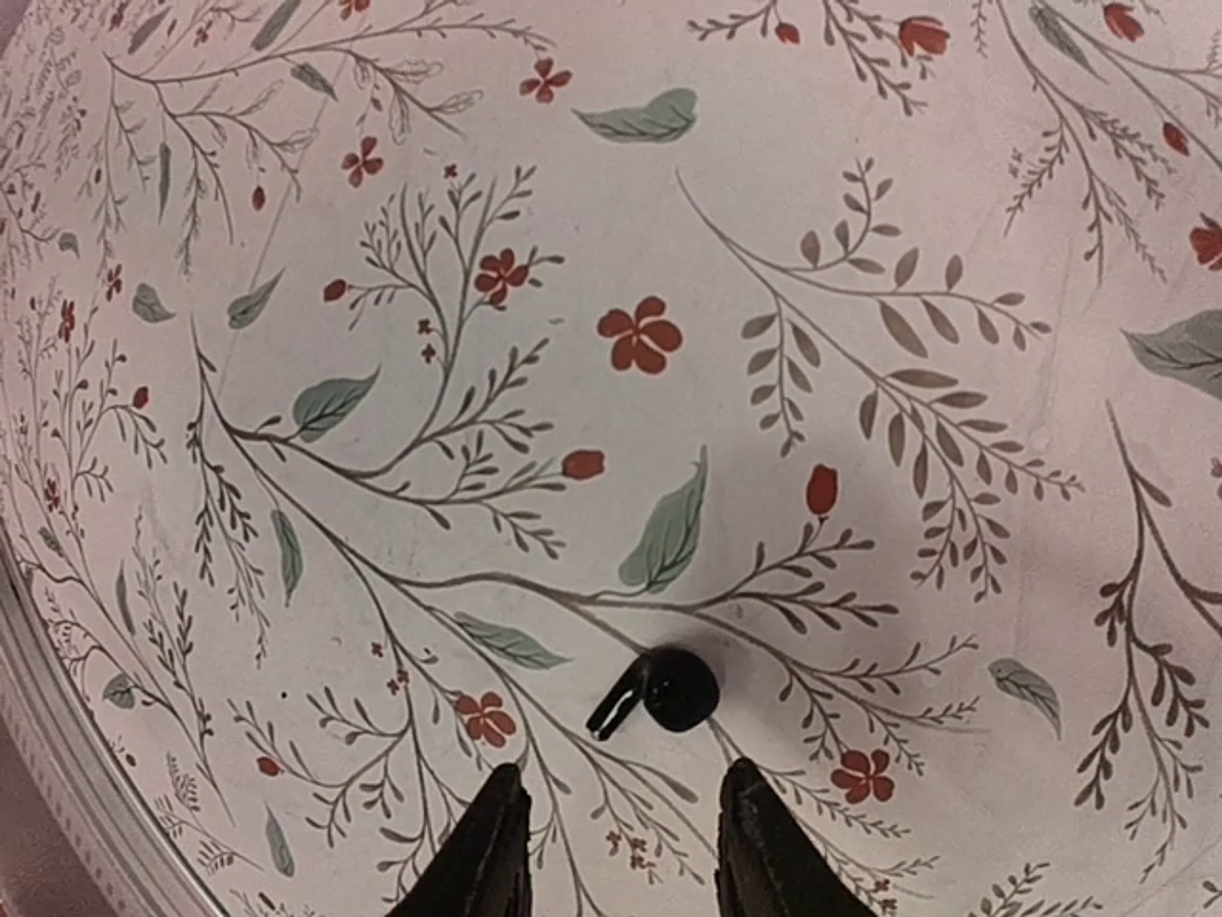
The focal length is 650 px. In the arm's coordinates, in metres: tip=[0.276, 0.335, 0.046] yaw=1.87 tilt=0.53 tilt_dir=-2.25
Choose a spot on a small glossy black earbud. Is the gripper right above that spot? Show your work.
Small glossy black earbud: pixel (673, 679)
Where the gripper would land: (675, 705)
Error right in the image ≈ -0.001 m
Error up in the image ≈ 0.006 m
Image right, in the arm's axes = (cos(yaw), sin(yaw)) = (cos(1.87), sin(1.87)) = (-0.295, 0.956)
Image up, in the arm's axes = (-sin(yaw), cos(yaw)) = (-0.956, -0.295)
Move = error right × image right + error up × image up = -0.001 × (-0.295, 0.956) + 0.006 × (-0.956, -0.295) = (-0.005, -0.003) m
Target = tip + move = (0.276, 0.335) + (-0.005, -0.003) = (0.271, 0.332) m
Distance to move = √((-0.005)² + (-0.003)²) = 0.006 m
Lined up (within 0.02 m)? 0.006 < 0.02, so yes
